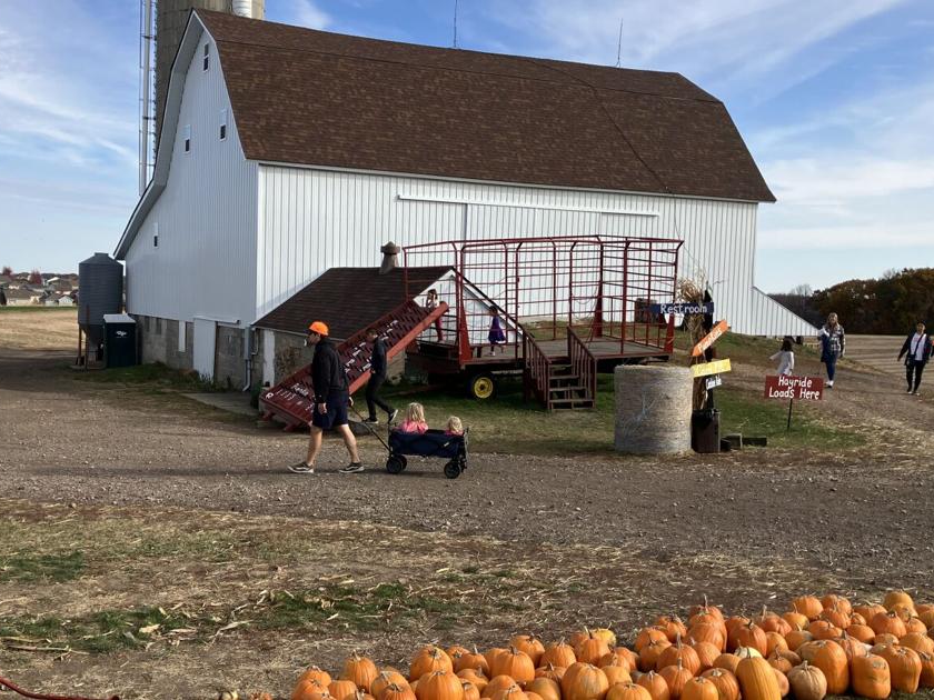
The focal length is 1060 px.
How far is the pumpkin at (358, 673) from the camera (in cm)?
512.9
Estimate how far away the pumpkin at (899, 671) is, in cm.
540.6
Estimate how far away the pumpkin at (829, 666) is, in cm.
536.7
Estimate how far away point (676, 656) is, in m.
5.32
